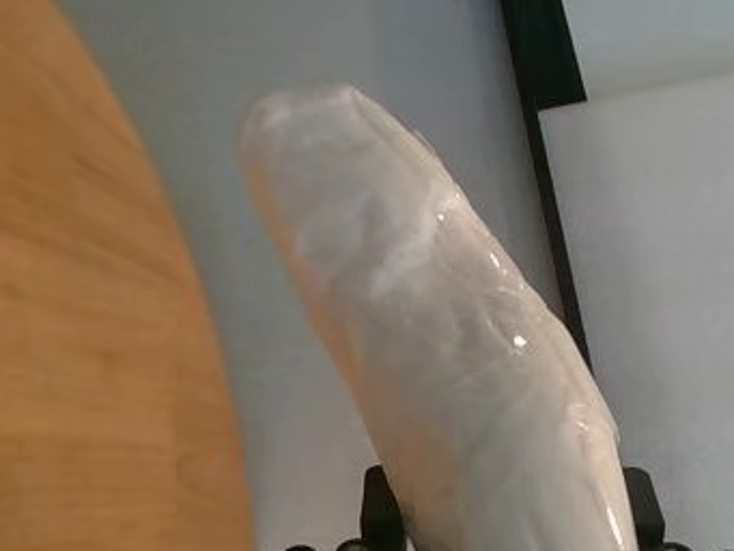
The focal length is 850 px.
<question>Checking: how far is the bag located at (453, 377) from pixel (78, 263)?</question>
<answer>around 34.2cm</answer>
<question>pixel (388, 524) or pixel (78, 263) nearer to camera</question>
<answer>pixel (388, 524)</answer>
<question>Which is the far one, pixel (149, 491) or the bag located at (453, 377)?</question>
<answer>pixel (149, 491)</answer>
<question>At what distance from the camera does pixel (554, 259) appear?</question>
<answer>around 62.1cm</answer>
